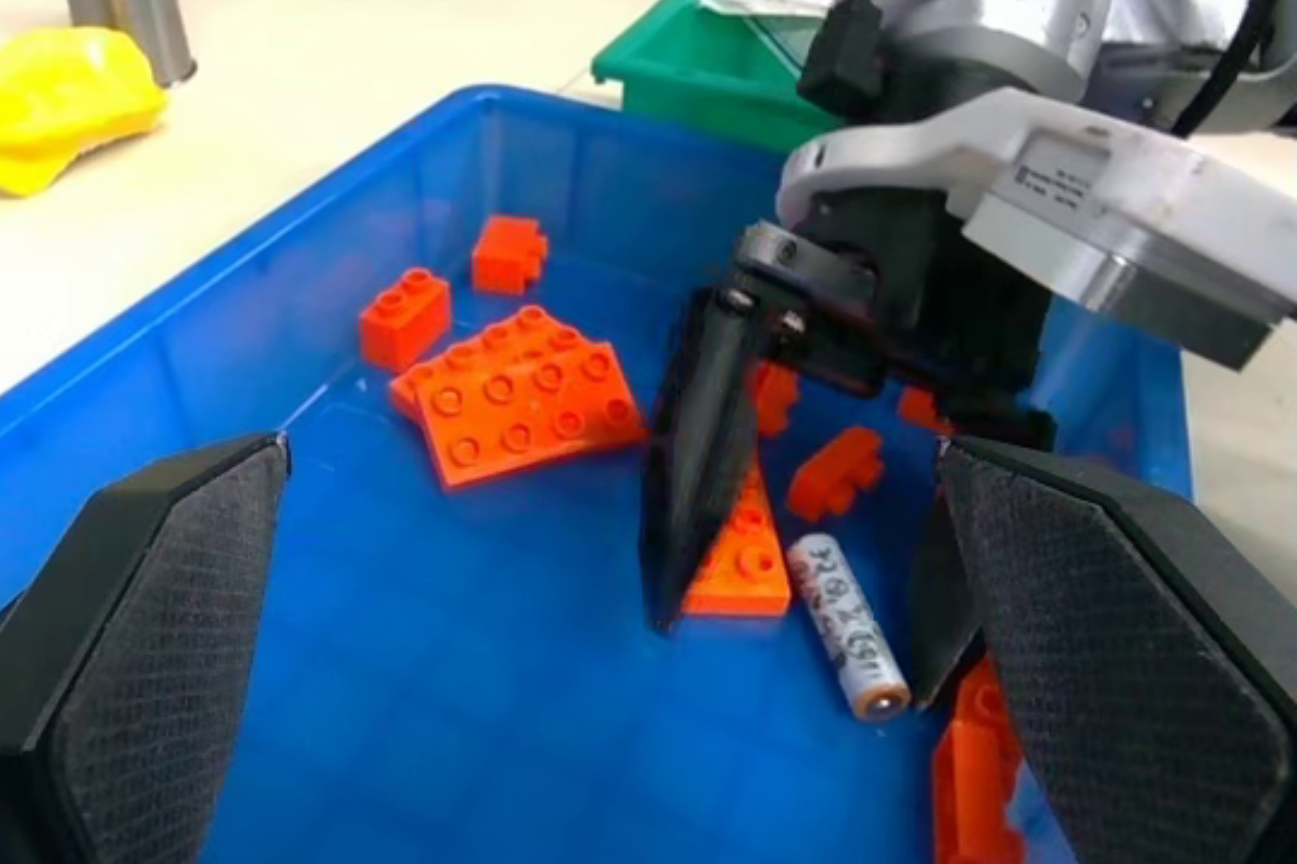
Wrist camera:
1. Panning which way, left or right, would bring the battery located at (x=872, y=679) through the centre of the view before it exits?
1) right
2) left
1
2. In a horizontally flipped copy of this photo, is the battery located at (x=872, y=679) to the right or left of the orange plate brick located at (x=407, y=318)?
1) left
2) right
1
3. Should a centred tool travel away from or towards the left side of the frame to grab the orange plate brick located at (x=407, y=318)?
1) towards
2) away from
1
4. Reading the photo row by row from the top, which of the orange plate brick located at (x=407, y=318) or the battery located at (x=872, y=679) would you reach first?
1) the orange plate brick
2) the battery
1
